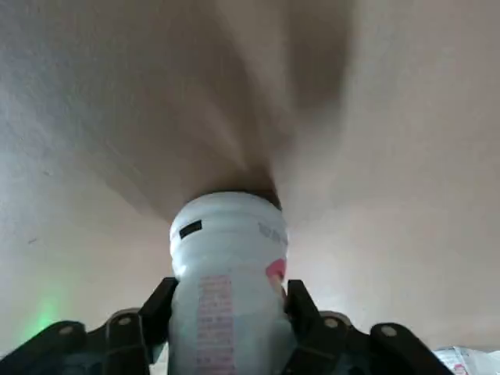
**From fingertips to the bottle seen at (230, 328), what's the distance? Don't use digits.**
five centimetres

